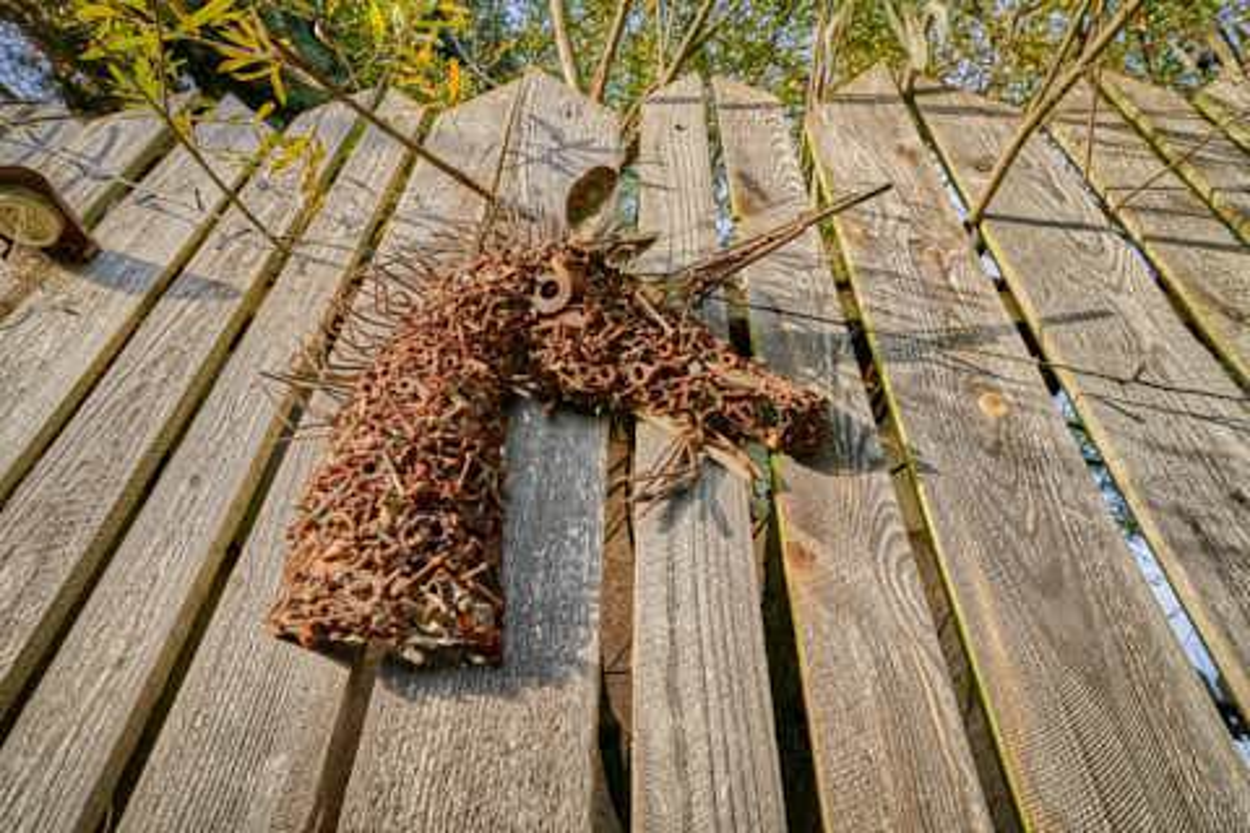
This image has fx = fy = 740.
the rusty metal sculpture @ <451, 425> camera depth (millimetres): 602
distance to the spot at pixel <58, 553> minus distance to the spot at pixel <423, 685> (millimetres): 116
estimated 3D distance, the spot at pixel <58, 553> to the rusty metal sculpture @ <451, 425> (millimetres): 406
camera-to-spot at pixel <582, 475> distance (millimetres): 711
